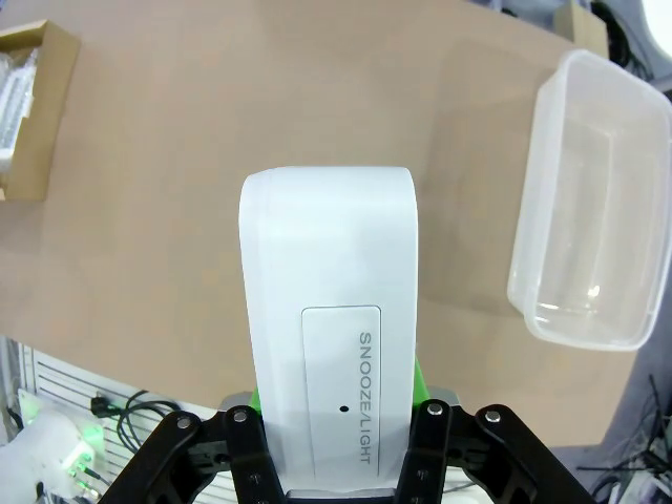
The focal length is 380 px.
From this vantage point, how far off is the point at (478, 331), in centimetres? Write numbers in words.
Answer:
forty-six centimetres
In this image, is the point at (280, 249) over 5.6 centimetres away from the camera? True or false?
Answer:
true
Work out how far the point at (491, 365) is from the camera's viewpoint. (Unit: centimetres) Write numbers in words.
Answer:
forty-six centimetres
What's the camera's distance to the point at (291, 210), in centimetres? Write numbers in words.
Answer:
nine centimetres
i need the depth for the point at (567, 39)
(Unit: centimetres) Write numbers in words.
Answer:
one hundred nine centimetres
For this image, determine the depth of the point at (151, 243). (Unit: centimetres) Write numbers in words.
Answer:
forty-four centimetres
